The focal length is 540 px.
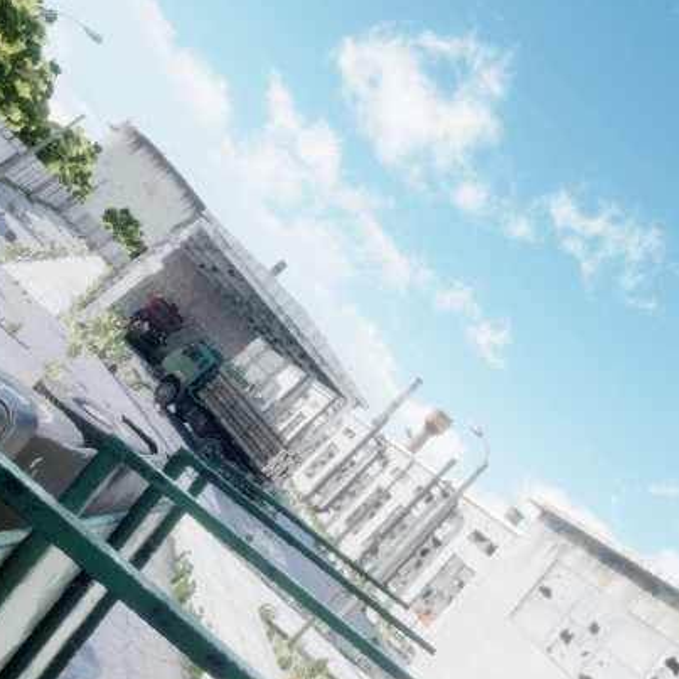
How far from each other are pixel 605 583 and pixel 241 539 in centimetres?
1381

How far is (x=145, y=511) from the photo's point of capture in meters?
4.41

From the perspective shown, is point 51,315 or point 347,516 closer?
point 51,315

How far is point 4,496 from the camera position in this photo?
163 centimetres

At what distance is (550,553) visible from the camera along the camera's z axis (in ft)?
50.0

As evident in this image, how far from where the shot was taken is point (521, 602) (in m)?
14.7

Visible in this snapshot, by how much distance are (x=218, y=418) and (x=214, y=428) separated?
3.64 ft

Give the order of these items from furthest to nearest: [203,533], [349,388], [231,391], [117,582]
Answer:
[349,388]
[231,391]
[203,533]
[117,582]

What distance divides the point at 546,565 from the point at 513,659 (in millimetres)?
2601

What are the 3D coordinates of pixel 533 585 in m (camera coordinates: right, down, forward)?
(5.30, 6.66, 14.83)

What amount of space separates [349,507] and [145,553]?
51.7m

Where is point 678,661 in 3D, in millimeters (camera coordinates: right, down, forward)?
(12088, 11418, 19363)

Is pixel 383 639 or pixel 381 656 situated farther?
pixel 383 639

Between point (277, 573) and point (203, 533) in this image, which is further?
point (203, 533)

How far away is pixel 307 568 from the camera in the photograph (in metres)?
28.3

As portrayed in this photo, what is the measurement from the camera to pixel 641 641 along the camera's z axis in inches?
736

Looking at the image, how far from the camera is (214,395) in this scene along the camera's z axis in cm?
2723

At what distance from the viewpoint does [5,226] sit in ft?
103

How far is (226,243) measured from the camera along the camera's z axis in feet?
91.0

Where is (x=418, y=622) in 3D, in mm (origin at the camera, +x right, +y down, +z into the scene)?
(5793, 20391, 39813)

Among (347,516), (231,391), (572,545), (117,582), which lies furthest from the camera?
(347,516)

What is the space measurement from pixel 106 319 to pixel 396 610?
30.0 meters

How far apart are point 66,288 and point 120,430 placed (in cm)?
3032
